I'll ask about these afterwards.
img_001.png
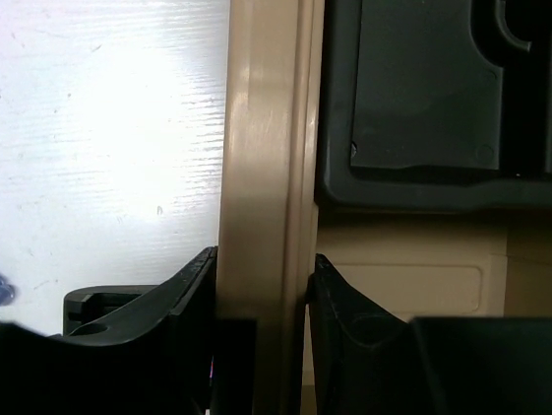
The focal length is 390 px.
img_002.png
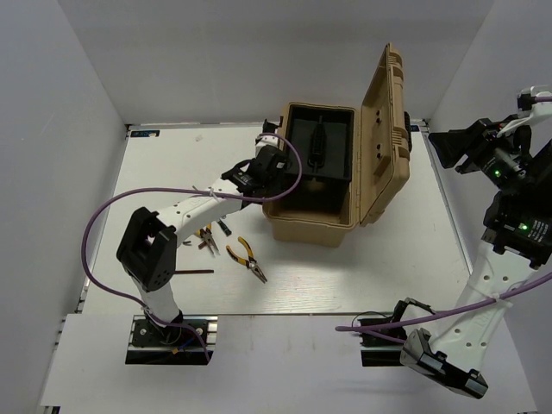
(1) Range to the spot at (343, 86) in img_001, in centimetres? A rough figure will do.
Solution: About 11 cm
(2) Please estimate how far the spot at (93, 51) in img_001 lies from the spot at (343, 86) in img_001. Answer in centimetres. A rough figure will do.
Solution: About 22 cm
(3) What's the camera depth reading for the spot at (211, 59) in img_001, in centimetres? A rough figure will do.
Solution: About 27 cm
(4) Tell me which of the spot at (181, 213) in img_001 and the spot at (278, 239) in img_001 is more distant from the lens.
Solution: The spot at (181, 213) in img_001
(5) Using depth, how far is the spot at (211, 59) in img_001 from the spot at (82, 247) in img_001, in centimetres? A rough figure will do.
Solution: About 16 cm
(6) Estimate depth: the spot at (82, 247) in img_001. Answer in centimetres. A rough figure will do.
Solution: About 26 cm
